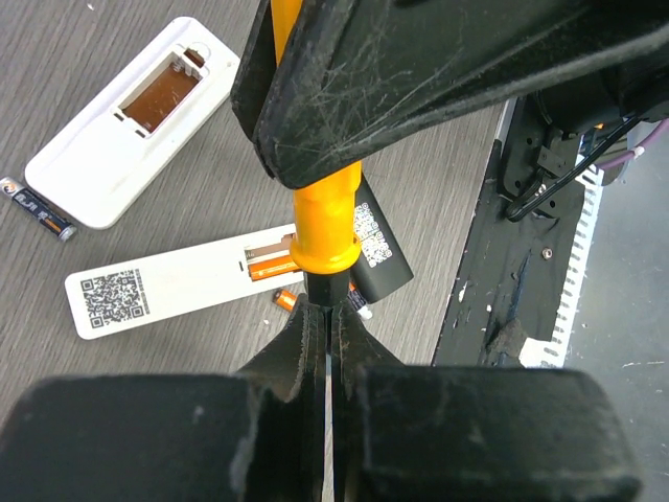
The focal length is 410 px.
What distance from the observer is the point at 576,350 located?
354 mm

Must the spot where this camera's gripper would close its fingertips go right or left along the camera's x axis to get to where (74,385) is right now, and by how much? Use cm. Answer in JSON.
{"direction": "left", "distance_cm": 1.8}

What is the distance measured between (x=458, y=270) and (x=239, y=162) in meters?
0.18

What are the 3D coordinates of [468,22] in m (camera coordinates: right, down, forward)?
(0.022, -0.038, 0.068)

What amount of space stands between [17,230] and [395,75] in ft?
0.76

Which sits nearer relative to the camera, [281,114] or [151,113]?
[281,114]

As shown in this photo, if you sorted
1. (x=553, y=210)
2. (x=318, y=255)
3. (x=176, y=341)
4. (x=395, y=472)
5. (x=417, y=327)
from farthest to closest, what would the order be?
1. (x=553, y=210)
2. (x=417, y=327)
3. (x=176, y=341)
4. (x=318, y=255)
5. (x=395, y=472)

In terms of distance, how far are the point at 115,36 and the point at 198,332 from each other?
7.10 inches

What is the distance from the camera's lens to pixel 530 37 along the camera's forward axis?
7.2cm

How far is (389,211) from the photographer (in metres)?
0.30

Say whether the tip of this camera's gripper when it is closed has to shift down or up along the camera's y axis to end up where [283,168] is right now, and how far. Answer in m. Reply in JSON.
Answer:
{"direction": "up", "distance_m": 0.033}

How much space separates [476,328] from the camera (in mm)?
319

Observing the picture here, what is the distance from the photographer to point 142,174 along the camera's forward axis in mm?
224

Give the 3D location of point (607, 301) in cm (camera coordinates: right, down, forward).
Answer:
(24.9, 4.4, 37.2)

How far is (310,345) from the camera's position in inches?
3.68

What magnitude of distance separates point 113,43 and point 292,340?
0.763ft

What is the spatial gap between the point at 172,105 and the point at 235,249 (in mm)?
90

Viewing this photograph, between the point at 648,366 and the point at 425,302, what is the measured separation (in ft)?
0.84

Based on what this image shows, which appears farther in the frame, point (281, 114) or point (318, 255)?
point (318, 255)

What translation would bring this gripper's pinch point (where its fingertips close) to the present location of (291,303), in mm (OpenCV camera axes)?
(-25, 14, 110)

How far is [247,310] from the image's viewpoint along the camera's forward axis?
257mm

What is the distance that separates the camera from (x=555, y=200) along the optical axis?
34.7 centimetres

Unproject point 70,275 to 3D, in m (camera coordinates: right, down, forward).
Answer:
(-0.134, 0.011, 0.205)

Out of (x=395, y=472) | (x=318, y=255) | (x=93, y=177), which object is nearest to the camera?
(x=395, y=472)

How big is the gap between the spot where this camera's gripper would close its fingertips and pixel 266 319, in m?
0.12

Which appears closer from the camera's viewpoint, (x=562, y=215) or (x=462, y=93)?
(x=462, y=93)

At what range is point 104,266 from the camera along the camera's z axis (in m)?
0.23
